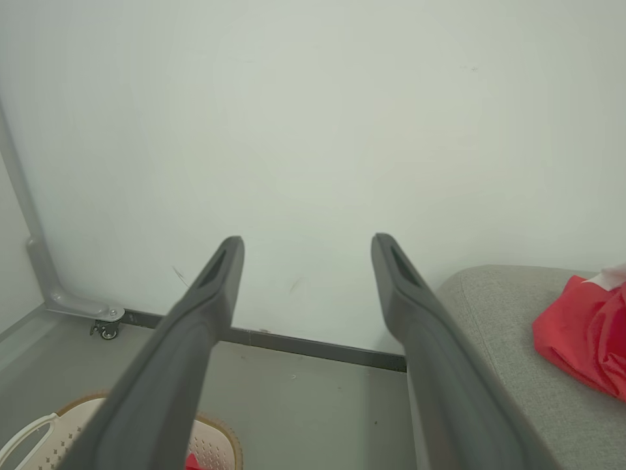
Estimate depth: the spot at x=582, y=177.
0.484 meters.

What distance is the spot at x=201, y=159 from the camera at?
0.574 meters.

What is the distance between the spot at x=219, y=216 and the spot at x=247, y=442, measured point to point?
0.423 meters.

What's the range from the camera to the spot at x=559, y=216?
0.516 meters.

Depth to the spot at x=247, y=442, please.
0.578 meters.

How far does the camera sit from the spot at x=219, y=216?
0.624 meters.

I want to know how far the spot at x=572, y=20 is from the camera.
0.400 meters.

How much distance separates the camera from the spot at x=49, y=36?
0.510 meters.

